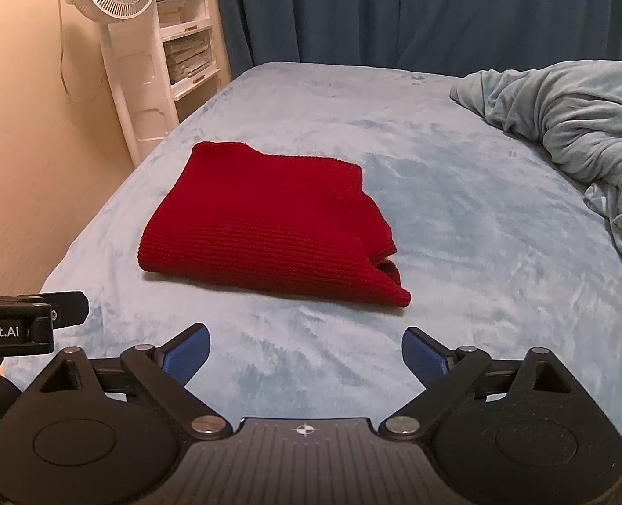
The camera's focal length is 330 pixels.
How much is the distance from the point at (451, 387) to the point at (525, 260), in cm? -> Just about 47.0 cm.
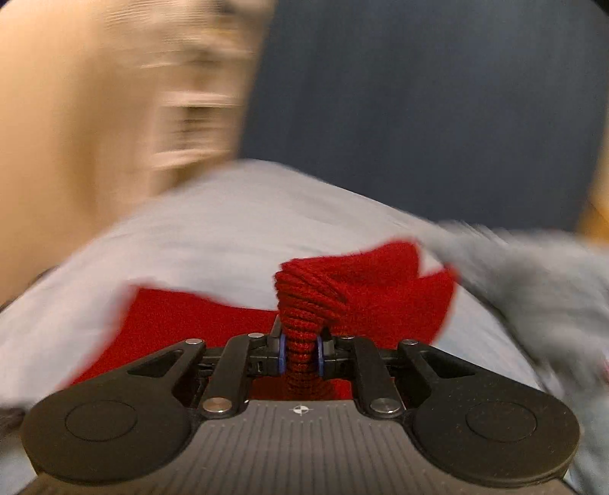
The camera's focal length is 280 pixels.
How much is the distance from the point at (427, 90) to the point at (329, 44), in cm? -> Just about 48.7 cm.
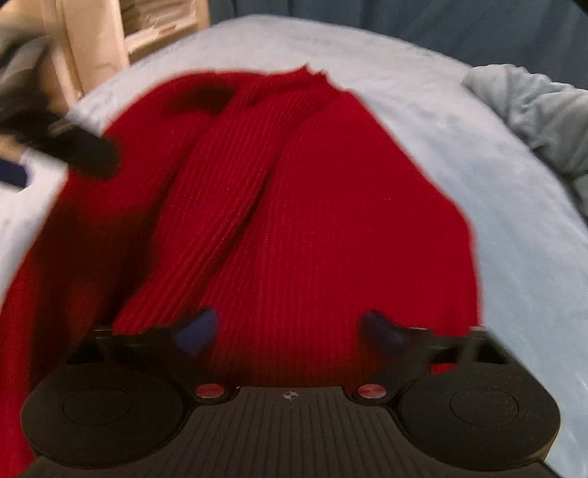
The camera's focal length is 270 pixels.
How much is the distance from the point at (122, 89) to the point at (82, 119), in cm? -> Just about 11.1 cm.
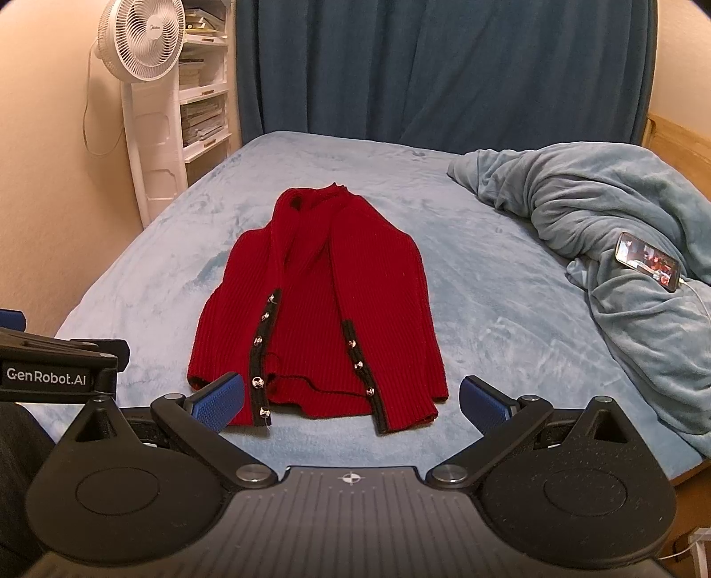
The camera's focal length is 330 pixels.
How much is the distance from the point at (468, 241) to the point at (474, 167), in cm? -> Just about 45.7 cm.
